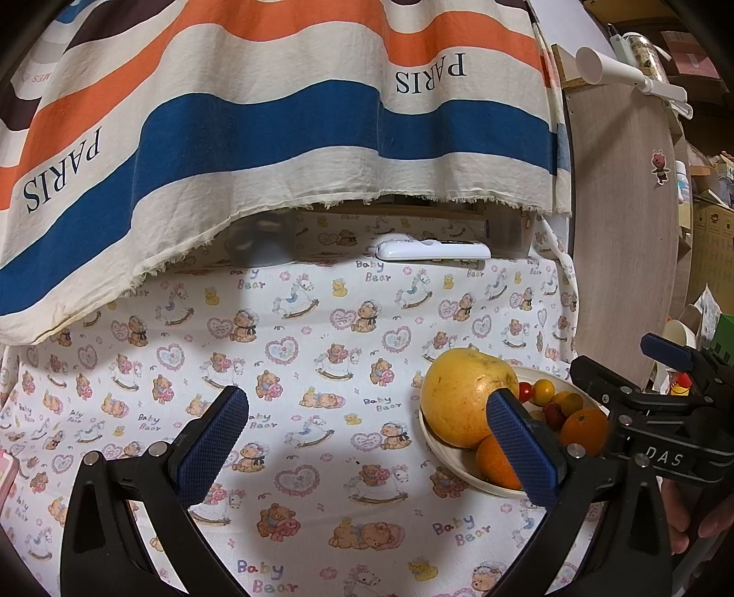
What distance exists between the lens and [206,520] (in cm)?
13.2

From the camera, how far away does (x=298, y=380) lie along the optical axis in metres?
0.30

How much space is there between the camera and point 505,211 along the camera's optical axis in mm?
363

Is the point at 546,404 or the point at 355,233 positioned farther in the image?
the point at 355,233

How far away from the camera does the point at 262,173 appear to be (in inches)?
8.60

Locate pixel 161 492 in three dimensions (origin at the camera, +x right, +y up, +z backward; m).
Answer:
(-0.049, -0.045, -0.043)

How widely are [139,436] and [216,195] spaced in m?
0.25

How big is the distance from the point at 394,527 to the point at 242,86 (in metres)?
0.37

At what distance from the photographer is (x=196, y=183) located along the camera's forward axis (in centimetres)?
14.9

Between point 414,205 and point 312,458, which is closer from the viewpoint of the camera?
point 312,458

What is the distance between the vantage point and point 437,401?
0.679ft

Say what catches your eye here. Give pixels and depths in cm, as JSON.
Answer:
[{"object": "pear", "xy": [464, 395], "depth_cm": 19.3}, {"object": "bowl", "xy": [454, 464], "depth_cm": 18.5}]

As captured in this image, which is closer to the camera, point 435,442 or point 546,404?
point 435,442

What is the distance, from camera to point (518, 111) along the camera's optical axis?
0.731 feet

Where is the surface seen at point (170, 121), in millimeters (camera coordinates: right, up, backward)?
(-131, 124, -124)

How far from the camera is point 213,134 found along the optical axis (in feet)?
0.51

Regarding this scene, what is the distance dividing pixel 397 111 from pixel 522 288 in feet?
1.00

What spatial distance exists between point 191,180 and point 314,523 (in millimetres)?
244
